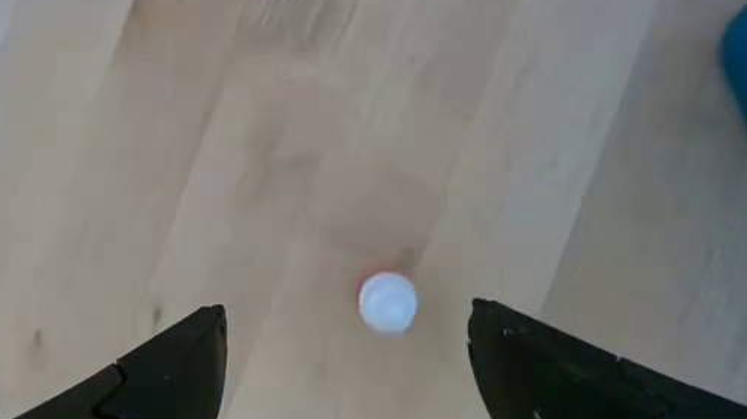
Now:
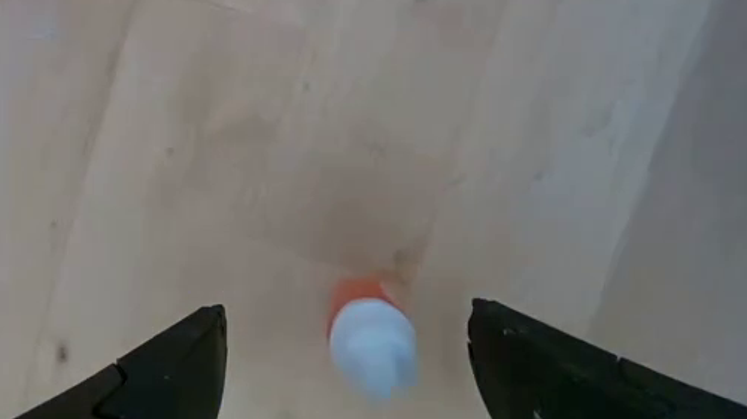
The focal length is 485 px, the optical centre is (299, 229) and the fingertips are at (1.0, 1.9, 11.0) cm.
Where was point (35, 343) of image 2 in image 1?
[137, 307]
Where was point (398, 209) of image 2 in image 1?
[407, 219]
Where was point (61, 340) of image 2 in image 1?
[157, 306]
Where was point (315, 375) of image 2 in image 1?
[342, 337]
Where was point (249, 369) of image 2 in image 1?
[293, 333]
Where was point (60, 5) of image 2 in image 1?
[175, 70]
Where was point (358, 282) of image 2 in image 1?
[377, 270]
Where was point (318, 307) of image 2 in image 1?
[346, 288]
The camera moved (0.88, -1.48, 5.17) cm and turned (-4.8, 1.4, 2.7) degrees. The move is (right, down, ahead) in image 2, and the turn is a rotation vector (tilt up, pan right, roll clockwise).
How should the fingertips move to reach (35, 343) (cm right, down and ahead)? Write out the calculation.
Same point in image 1: (137, 307)
Lens distortion: small
Without the rotation = (137, 307) rotated by (4.8, -1.4, -2.7) degrees = (128, 274)
Shift in x = 128 − 35 = 93 px
Pixels from centre = 128 − 299 = -171 px
Depth = (focal length × move right − pixels from centre × move ahead) ÷ shift = (485 × 0.88 − (-171) × 5.17) ÷ 93 = (426.8 − (-884.07)) ÷ 93 = 1310.87 ÷ 93 = 14.1 cm
Right of the camera = (x − centre x) × depth ÷ focal length = (35 − 299) × 14.1 ÷ 485 = -7.7 cm
Down from the camera = (y − centre y) × depth ÷ focal length = (343 − 229) × 14.1 ÷ 485 = 3.3 cm
Offset = (right, down, depth) − fingertips = (-7.7, 3.3, 14.1) − (1.0, 1.9, 11.0) = (-8.7, 1.4, 3.1) cm
Between the fingers? no
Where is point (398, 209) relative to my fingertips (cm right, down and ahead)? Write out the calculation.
Same point in image 1: (407, 219)
Lens distortion: small
Without the rotation = (407, 219) rotated by (4.8, -1.4, -2.7) degrees = (394, 174)
Shift in y = 174 − 209 = -35 px
Pixels from centre = 174 − 229 = -55 px
Depth = (focal length × move down − pixels from centre × move ahead) ÷ shift = (485 × (-1.48) − (-55) × 5.17) ÷ (-35) = (-717.8 − (-284.35)) ÷ (-35) = -433.45 ÷ (-35) = 12.4 cm
Right of the camera = (x − centre x) × depth ÷ focal length = (398 − 299) × 12.4 ÷ 485 = 2.5 cm
Down from the camera = (y − centre y) × depth ÷ focal length = (209 − 229) × 12.4 ÷ 485 = -0.5 cm
Offset = (right, down, depth) − fingertips = (2.5, -0.5, 12.4) − (1.0, 1.9, 11.0) = (1.5, -2.4, 1.4) cm
Between the fingers? no
